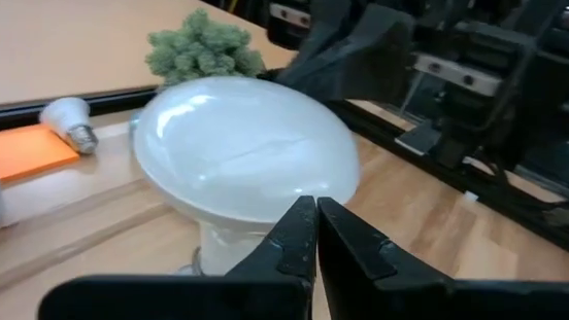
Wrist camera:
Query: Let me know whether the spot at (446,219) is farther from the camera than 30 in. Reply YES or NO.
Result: NO
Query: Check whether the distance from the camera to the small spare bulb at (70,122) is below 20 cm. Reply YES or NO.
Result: NO
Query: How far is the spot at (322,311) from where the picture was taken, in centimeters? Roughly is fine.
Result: The spot at (322,311) sits about 27 cm away.
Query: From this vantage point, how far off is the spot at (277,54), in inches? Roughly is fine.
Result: Depth: 36 in.
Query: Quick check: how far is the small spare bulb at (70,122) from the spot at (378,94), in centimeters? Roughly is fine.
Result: Around 32 cm, point to point.
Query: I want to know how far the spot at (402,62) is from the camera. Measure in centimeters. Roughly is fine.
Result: That's 20 cm.
